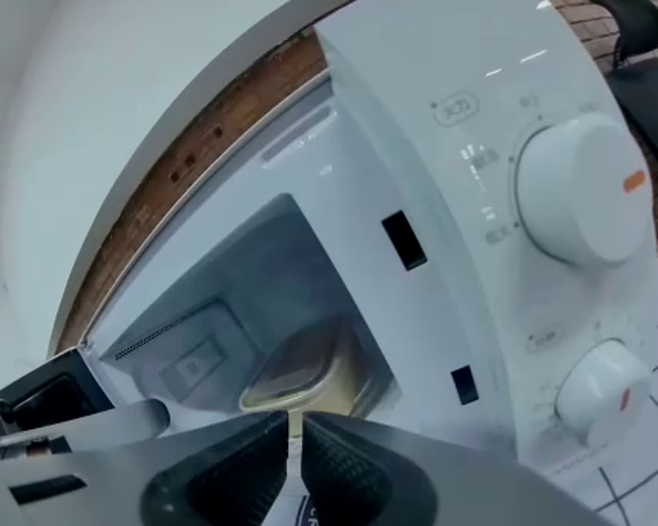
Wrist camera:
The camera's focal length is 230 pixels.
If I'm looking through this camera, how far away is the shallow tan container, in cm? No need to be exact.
21 cm
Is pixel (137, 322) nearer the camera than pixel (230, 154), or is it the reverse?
pixel (230, 154)
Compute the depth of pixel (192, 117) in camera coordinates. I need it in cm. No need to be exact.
52 cm
